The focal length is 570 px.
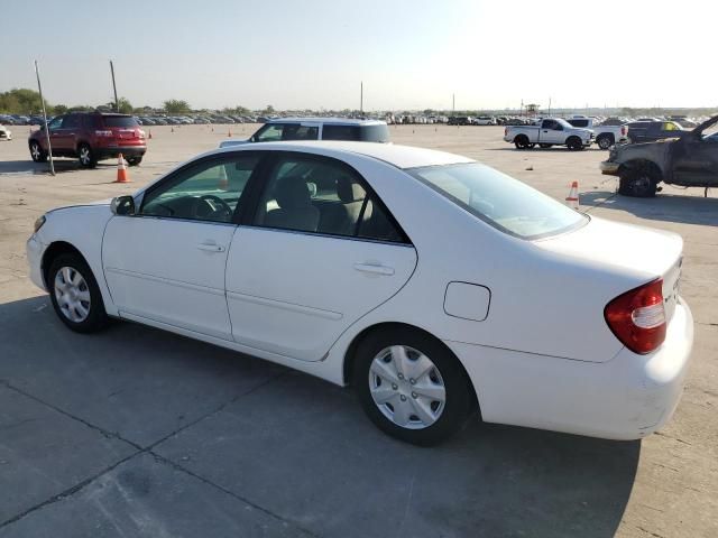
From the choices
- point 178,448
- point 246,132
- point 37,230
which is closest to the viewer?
point 178,448

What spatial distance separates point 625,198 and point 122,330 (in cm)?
1172

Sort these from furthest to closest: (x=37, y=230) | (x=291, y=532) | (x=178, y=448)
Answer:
(x=37, y=230)
(x=178, y=448)
(x=291, y=532)

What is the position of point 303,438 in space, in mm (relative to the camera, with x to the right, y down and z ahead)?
(-311, 953, 3205)

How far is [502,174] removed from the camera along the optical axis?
12.8ft

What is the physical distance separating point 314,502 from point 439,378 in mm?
863

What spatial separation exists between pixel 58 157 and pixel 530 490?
21820 millimetres

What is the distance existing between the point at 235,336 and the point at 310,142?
4.39 ft

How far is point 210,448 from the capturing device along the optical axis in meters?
3.09

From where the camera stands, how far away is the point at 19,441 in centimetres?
313

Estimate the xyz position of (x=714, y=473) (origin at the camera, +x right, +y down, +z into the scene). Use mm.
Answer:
(1823, 1051, 2936)

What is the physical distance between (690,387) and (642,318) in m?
1.78

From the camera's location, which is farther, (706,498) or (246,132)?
(246,132)

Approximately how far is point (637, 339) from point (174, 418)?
100 inches

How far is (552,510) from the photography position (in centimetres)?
265

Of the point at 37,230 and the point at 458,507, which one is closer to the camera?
the point at 458,507

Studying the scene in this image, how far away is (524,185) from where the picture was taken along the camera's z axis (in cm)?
390

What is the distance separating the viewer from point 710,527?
8.33 feet

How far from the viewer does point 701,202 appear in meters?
12.9

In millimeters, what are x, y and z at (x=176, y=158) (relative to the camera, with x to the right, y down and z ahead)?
(-6955, -4216, 21812)

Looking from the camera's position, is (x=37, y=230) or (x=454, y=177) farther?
(x=37, y=230)

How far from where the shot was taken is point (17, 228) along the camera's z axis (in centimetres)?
877

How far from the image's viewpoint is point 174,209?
4.02m
